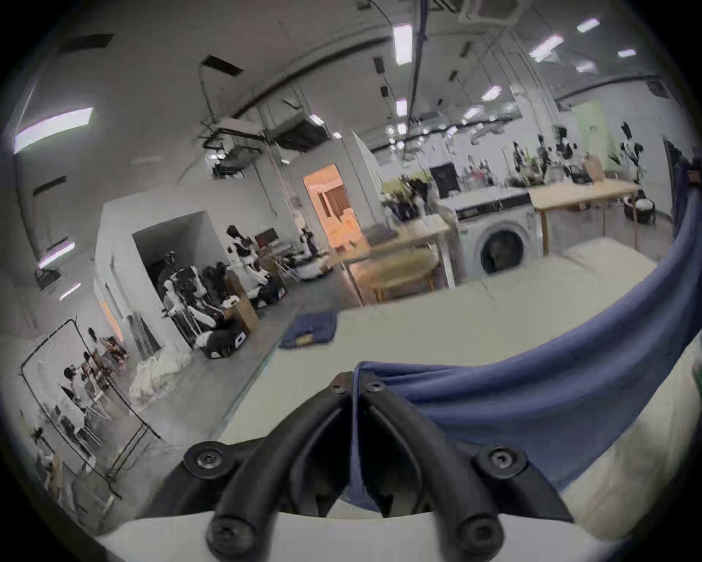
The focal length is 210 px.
I'm checking: the spot at pixel column 338, row 370 further than 3.3 ft from the camera?
No.
The spot at pixel column 334, row 303 — depth?
8.9 ft, roughly.
Which has the larger distance to the camera, the spot at pixel column 242, row 334 or the spot at pixel column 393, row 361?
The more distant is the spot at pixel column 242, row 334.
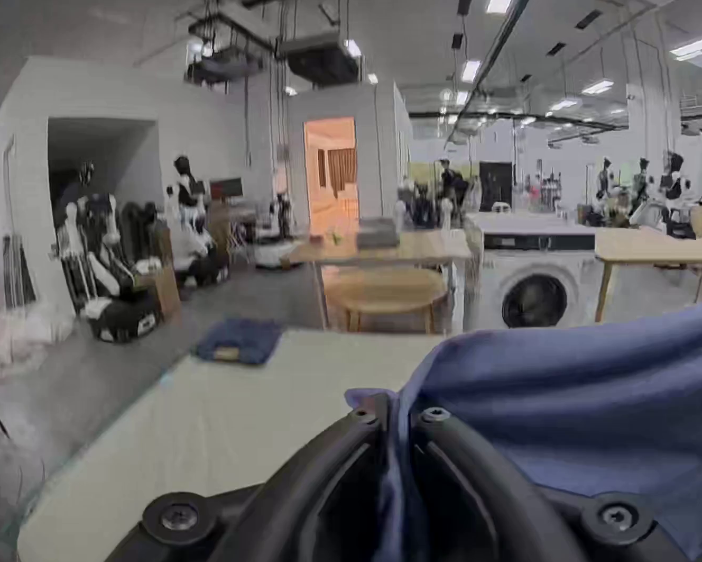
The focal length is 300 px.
I'm checking: the spot at pixel column 359, row 2 further than 40 ft from the camera?
No.
The spot at pixel column 188, row 211 — depth?
10.8 ft, roughly.
Which has the larger distance to the camera, the spot at pixel column 476, row 228 or the spot at pixel column 287, row 241?
The more distant is the spot at pixel column 287, row 241.
